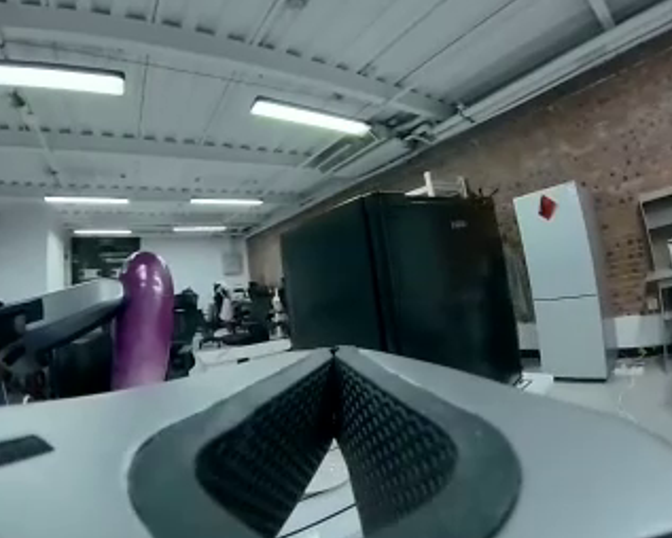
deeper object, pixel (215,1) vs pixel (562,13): pixel (562,13)
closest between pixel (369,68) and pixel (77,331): pixel (77,331)
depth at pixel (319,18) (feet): 5.8
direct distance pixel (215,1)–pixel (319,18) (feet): 2.4
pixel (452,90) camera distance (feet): 9.6
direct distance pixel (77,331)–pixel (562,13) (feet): 10.7
